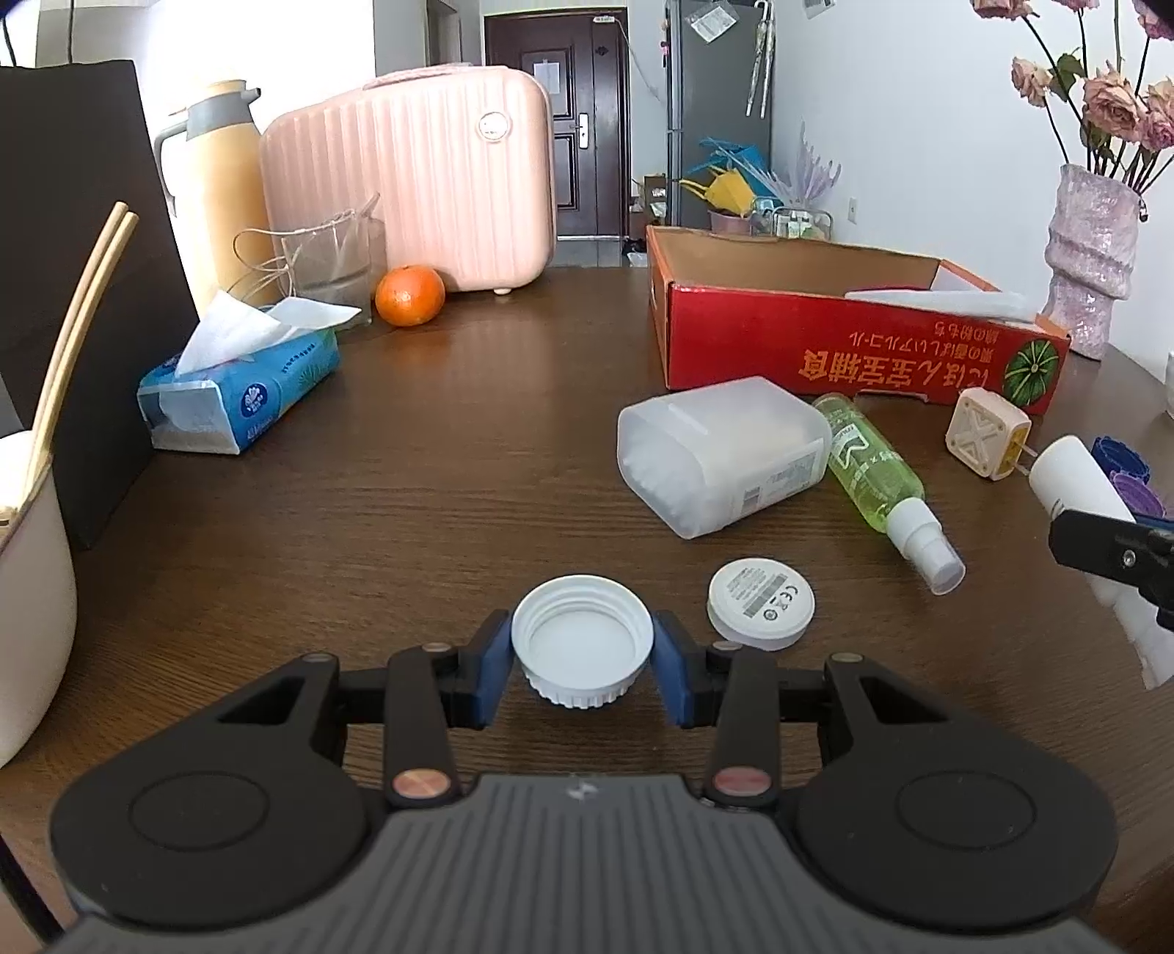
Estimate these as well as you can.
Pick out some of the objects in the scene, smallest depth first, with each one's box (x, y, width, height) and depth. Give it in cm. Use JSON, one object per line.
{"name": "green spray bottle", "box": [814, 394, 152, 201], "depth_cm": 21.5}
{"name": "translucent plastic container", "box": [617, 377, 214, 162], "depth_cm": 21.6}
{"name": "blue tissue pack", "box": [137, 329, 203, 125], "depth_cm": 28.3}
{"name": "red cardboard box", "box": [646, 227, 423, 186], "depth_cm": 30.9}
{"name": "pink suitcase", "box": [260, 64, 295, 230], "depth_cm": 44.0}
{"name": "orange fruit", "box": [374, 266, 71, 61], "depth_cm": 44.9}
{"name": "beige thermos jug", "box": [153, 80, 127, 236], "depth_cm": 45.0}
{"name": "clear glass cup", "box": [280, 211, 92, 119], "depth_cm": 45.4}

